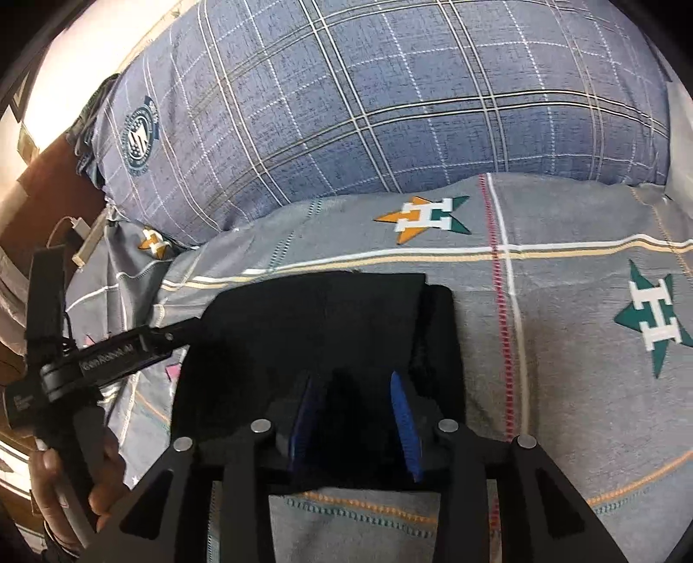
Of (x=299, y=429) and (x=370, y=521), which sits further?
(x=370, y=521)

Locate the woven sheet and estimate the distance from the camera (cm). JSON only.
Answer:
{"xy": [563, 303], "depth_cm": 15.2}

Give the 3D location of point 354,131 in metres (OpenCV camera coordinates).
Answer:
(0.005, -0.214, 0.279)

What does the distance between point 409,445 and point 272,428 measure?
0.043 m

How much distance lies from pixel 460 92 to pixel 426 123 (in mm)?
61

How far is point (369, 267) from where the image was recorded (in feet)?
0.798

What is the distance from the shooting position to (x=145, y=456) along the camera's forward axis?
0.701 feet

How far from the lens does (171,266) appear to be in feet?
1.467

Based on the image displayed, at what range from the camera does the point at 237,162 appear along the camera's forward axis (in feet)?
1.083

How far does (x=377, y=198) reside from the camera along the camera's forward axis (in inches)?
12.80

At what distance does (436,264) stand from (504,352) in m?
0.096

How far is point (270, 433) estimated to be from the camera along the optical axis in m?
0.072

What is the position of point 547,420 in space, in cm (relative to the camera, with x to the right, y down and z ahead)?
(12.1, 7.2, 11.9)

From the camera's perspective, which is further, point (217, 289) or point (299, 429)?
point (217, 289)

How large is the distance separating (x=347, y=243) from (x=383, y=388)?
0.627ft

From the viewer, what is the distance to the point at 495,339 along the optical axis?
0.162 metres

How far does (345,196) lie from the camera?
35.2 cm

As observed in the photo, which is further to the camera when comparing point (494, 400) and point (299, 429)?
point (494, 400)
